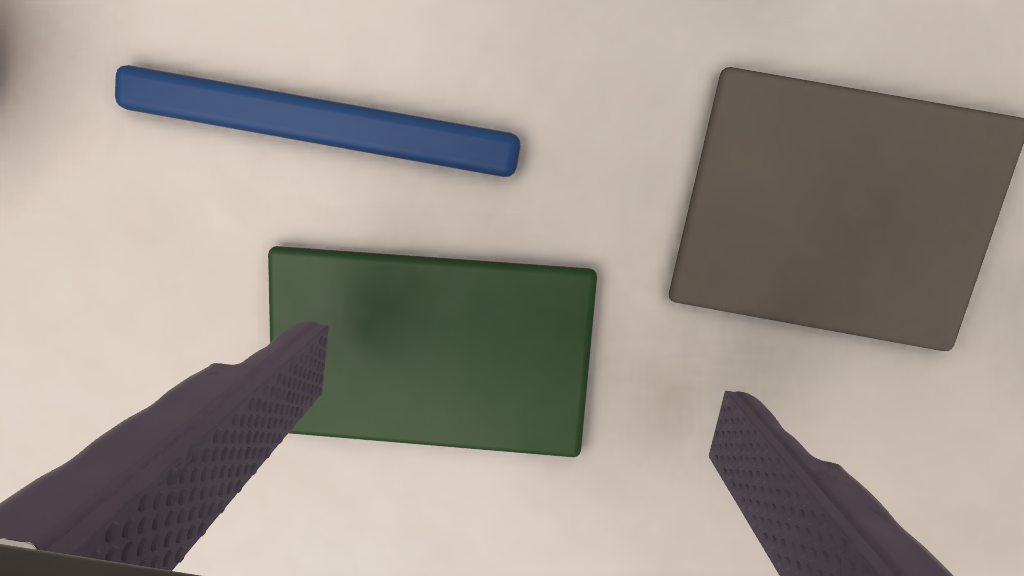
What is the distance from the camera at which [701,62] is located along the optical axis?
0.208m

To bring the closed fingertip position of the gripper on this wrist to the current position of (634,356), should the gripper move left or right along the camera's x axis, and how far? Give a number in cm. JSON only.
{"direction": "right", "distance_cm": 4.2}

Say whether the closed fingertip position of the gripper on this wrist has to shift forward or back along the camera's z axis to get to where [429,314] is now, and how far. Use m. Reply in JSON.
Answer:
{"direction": "forward", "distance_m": 0.020}

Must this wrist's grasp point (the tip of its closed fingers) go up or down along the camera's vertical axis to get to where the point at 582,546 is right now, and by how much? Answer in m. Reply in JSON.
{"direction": "down", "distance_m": 0.068}

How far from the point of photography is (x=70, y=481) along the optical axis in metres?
0.102

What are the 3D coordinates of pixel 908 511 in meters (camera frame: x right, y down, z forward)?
(0.149, 0.084, 0.237)

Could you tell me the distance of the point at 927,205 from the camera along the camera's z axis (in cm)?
20.7

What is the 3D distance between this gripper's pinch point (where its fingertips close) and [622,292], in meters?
0.053

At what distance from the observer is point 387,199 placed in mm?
223

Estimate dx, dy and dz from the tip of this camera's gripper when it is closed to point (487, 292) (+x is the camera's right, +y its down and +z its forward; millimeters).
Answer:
(-12, -32, 17)

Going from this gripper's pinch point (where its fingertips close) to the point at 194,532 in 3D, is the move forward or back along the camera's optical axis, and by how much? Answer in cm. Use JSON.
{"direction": "back", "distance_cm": 8.1}

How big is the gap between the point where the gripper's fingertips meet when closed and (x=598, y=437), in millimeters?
49

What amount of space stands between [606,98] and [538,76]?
24mm

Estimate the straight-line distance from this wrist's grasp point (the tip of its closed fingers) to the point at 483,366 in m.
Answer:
0.027

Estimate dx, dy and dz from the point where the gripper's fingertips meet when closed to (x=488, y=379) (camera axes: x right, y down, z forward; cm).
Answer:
(-1.2, -0.1, 2.4)

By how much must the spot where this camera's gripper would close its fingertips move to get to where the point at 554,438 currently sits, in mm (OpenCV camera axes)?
(13, 22, 27)

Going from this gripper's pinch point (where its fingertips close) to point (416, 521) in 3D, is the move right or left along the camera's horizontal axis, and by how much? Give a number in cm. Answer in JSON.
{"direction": "left", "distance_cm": 4.1}

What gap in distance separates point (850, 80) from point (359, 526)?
0.241 meters

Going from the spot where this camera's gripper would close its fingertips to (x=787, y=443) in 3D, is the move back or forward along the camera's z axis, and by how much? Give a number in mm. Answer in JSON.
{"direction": "back", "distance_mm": 39}

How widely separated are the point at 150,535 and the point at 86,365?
170 mm
